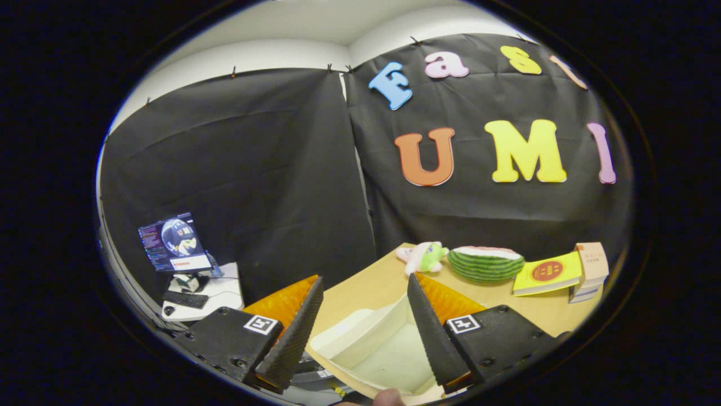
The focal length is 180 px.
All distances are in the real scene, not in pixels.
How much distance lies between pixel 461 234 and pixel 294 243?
0.91 metres

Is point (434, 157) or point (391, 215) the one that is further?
point (391, 215)

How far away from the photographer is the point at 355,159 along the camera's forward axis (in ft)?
3.50

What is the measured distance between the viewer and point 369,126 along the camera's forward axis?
920 mm

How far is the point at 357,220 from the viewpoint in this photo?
1139mm

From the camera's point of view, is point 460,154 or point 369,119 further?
point 369,119

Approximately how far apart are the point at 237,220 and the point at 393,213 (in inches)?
35.43

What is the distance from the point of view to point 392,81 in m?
0.74

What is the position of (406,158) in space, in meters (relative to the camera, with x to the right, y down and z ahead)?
(0.202, -0.264, 0.859)

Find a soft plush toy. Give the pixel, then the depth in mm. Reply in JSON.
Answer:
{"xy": [424, 257], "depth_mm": 636}

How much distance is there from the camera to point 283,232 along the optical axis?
969mm

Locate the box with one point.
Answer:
[383,350]

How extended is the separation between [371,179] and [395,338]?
0.90 m

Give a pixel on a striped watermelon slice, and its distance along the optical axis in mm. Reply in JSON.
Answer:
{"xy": [486, 264], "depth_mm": 467}

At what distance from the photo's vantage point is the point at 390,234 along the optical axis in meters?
1.06

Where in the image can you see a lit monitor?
(175, 243)

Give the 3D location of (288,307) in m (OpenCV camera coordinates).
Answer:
(-0.049, 0.074, 0.089)

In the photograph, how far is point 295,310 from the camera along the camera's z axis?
88 mm

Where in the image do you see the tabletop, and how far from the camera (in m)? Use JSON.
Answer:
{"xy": [372, 285], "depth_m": 0.657}

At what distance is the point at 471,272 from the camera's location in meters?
0.52

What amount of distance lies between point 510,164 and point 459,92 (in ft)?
1.38
